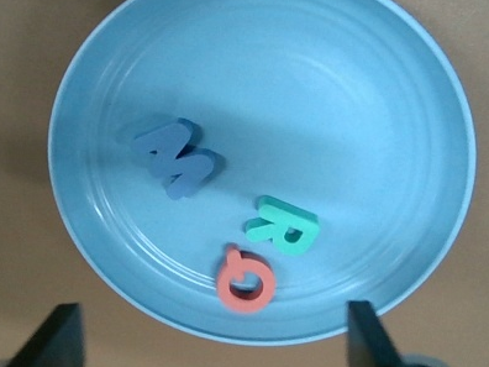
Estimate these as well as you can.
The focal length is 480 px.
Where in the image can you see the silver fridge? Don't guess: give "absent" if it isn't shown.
absent

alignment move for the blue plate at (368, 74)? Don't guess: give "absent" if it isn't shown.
The offset is 6.7 cm to the right and 8.1 cm up.

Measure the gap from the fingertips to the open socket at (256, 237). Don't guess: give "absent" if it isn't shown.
absent

